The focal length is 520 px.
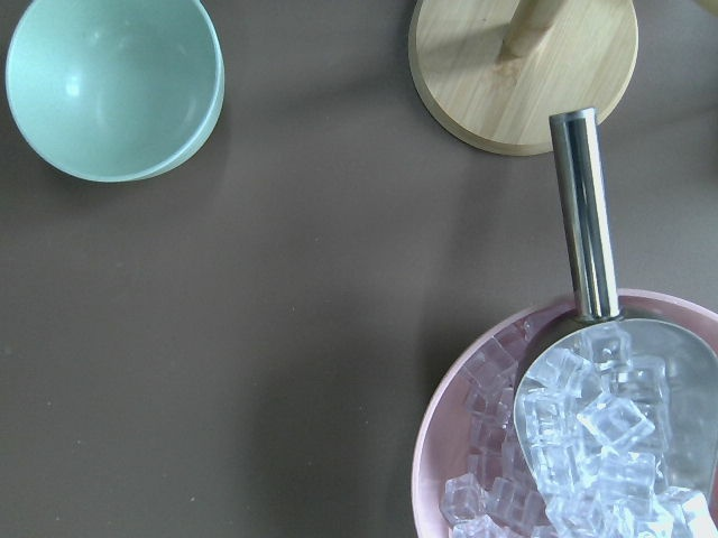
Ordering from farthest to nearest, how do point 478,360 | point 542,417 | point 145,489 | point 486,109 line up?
point 145,489 > point 486,109 > point 478,360 > point 542,417

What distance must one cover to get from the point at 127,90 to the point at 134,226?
3.74 inches

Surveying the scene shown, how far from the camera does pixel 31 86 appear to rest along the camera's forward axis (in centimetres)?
32.7

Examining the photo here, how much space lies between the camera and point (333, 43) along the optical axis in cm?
36.2

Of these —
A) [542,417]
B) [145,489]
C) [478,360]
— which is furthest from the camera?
[145,489]

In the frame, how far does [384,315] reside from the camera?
35.9 centimetres

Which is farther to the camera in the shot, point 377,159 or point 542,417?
point 377,159

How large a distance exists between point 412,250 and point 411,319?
0.048 metres

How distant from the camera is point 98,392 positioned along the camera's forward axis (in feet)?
1.217

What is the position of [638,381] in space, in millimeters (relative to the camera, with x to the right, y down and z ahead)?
(140, 58, 261)

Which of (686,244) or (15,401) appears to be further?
(15,401)

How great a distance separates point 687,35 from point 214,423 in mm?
419

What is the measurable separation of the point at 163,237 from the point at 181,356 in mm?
86

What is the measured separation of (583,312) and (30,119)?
338mm

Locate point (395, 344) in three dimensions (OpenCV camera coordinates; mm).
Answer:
(24, 53, 358)

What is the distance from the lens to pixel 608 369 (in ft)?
0.854

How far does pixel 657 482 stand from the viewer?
0.839ft

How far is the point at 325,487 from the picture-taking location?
1.182ft

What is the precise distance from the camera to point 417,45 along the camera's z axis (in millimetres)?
347

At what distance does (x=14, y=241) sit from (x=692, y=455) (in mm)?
450

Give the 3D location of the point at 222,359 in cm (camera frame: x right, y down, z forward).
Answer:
(-9.7, 6.5, 36.6)

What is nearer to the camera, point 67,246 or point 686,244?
point 686,244

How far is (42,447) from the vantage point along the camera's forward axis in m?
0.373
